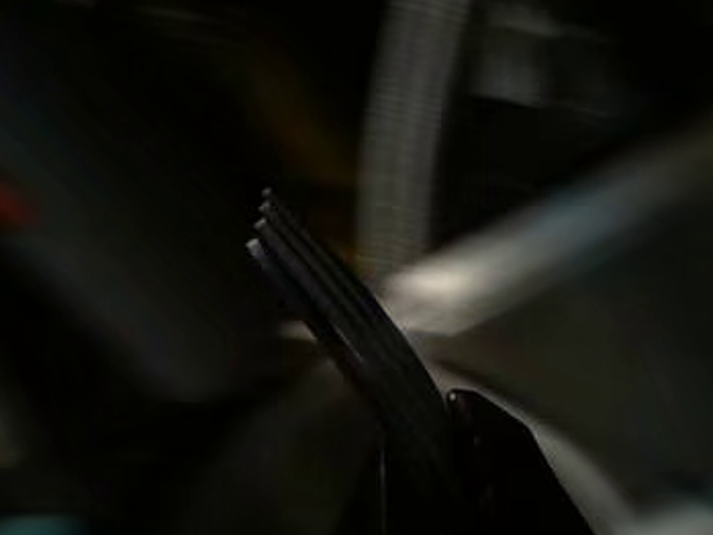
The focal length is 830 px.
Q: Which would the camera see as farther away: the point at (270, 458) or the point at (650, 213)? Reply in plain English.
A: Of the point at (270, 458) and the point at (650, 213), the one with the larger depth is the point at (270, 458).
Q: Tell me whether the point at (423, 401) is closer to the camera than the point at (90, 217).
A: Yes
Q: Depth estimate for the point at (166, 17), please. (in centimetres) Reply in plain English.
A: Along the camera's viewing axis, the point at (166, 17) is 41.4 centimeters out.
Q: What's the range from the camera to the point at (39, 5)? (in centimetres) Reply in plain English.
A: In camera coordinates, the point at (39, 5) has a depth of 37.6 centimeters.
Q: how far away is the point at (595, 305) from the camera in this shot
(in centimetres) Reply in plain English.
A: As far as I can tell, the point at (595, 305) is 39.2 centimeters from the camera.
